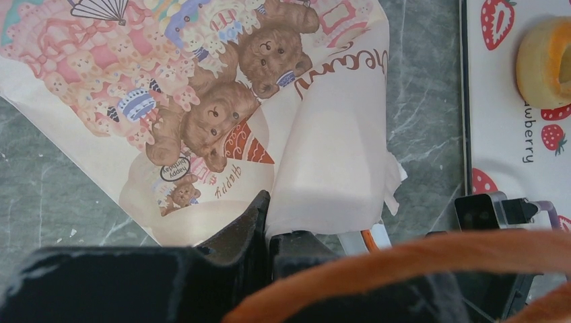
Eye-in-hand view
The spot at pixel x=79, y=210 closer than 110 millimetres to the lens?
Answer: no
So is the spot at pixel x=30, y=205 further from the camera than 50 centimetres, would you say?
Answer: no
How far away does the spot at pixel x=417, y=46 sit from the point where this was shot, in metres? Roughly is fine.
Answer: 0.31 metres or so.
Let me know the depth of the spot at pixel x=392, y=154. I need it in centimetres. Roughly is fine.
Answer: Somewhere near 32 centimetres.
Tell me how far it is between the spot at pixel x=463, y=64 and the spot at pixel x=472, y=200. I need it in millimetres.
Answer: My estimate is 147 millimetres.
